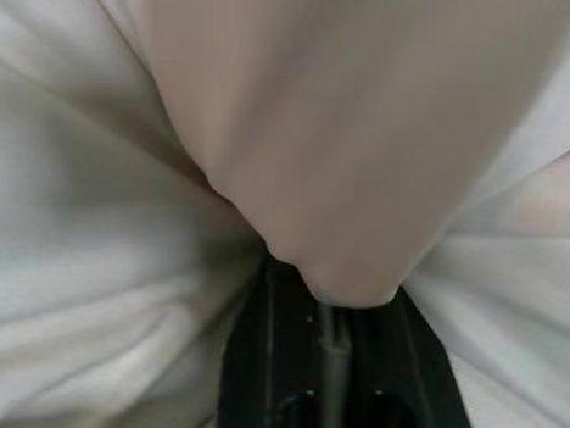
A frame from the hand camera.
For this image, determine the depth of the spot at (60, 82). Measure in inches. Answer in a sentence. The distance between the lens and the spot at (60, 82) is 2.7 inches.
For this image, determine the depth of the spot at (261, 214). Measure in inches. Answer in a sentence. The distance between the lens and the spot at (261, 214) is 2.8 inches.
For this image, determine the depth of the spot at (564, 418). Measure in inches. Answer in a sentence. The distance between the lens and the spot at (564, 418) is 3.7 inches.
For this image, determine the depth of the spot at (49, 242). Measure in inches. Answer in a sentence. The distance between the lens and the spot at (49, 242) is 2.8 inches.
For this image, determine the depth of the spot at (95, 66). Measure in inches. Answer in a sentence. The distance between the lens and the spot at (95, 66) is 2.7 inches.
For this image, determine the depth of the spot at (43, 318). Measure in inches. Answer in a sentence. The distance between the lens and the spot at (43, 318) is 2.9 inches.
